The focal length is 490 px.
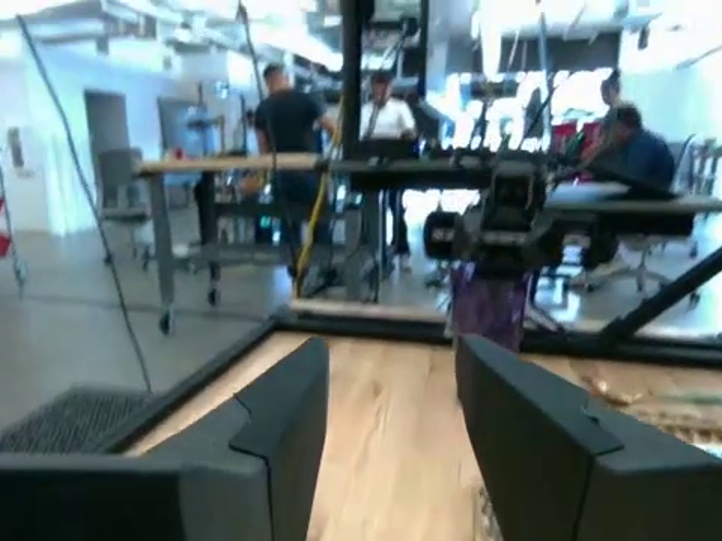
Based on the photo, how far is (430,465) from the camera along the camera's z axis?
0.465 m

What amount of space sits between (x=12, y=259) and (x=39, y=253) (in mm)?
729

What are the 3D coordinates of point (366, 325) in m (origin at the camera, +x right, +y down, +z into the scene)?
(0.008, 0.092, 0.812)

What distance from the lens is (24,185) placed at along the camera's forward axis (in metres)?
5.130

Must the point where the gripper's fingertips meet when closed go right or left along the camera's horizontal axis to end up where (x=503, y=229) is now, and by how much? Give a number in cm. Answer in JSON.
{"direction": "right", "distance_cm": 15.2}

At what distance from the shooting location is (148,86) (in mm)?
5005

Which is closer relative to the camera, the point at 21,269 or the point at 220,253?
the point at 220,253

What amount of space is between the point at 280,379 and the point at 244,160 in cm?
266.4

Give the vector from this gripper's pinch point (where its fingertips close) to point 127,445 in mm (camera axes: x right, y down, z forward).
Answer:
(-250, 161, 384)

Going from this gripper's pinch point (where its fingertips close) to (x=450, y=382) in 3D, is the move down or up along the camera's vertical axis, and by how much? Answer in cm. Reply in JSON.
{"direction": "down", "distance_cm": 12.5}

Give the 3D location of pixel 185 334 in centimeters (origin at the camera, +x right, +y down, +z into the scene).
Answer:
(-107.0, 39.1, 294.7)

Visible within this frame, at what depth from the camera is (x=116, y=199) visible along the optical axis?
4.784 metres

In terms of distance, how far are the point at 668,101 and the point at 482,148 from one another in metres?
4.085

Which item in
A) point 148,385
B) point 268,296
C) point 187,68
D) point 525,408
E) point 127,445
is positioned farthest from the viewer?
point 187,68

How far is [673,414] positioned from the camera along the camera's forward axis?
1.783ft

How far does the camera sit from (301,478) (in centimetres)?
7.5

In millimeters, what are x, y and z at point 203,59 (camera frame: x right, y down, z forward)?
(-1650, -2214, 5077)

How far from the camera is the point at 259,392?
74mm

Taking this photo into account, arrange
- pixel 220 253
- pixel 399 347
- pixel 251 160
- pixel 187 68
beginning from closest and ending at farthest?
pixel 399 347 < pixel 251 160 < pixel 220 253 < pixel 187 68

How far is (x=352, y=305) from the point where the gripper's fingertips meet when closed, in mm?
835

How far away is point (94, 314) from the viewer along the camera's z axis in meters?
3.294

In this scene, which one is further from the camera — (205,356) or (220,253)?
(220,253)

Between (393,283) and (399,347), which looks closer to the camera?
(399,347)

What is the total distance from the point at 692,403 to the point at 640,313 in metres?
0.148

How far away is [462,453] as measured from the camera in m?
0.481

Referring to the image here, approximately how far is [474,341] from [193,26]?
5735 mm

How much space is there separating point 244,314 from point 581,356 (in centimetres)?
280.6
